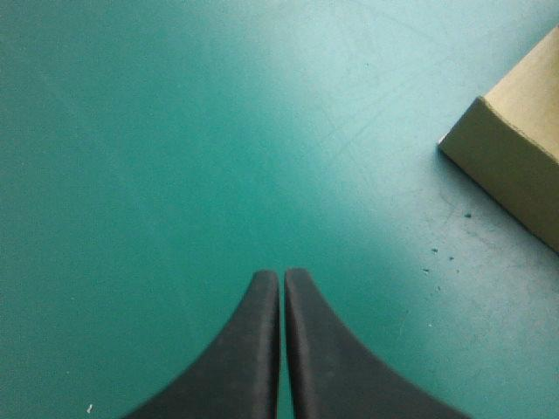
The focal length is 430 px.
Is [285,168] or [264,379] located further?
[285,168]

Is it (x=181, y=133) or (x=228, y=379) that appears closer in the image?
(x=228, y=379)

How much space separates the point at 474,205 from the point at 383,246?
0.058 meters

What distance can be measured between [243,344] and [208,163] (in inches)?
9.32

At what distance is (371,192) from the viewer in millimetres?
276

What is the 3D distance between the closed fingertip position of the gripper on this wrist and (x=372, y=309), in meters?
0.164

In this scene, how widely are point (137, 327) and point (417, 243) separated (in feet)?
0.658

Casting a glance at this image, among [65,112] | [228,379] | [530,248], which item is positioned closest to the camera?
[228,379]

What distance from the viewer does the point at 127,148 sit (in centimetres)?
32.7

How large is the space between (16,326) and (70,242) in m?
0.078

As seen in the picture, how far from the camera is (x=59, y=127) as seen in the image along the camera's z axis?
0.346 metres

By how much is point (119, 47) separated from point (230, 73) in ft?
0.320

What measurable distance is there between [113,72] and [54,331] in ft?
0.661

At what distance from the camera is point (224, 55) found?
0.315 metres

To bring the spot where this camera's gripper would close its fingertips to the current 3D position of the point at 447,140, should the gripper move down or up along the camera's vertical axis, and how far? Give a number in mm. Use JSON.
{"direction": "up", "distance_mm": 59}

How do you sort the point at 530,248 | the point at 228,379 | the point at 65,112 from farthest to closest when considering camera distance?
the point at 65,112 > the point at 530,248 > the point at 228,379

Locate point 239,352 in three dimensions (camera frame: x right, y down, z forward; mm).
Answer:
(-6, 29, 77)

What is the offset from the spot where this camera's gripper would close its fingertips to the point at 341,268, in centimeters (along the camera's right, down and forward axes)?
(4.0, 2.0, 15.5)

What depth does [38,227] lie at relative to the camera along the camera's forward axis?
340 millimetres

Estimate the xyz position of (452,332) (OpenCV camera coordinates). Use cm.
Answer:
(10.2, 8.4, 25.4)

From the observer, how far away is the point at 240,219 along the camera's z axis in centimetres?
29.7

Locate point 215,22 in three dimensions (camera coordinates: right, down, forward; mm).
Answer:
(-45, -122, 320)

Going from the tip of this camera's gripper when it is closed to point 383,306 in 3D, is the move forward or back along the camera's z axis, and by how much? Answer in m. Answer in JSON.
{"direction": "forward", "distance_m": 0.146}

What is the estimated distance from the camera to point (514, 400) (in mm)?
242

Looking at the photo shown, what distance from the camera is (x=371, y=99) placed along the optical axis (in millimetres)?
283

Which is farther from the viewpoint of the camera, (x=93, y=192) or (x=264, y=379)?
(x=93, y=192)

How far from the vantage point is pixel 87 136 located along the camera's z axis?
338 mm
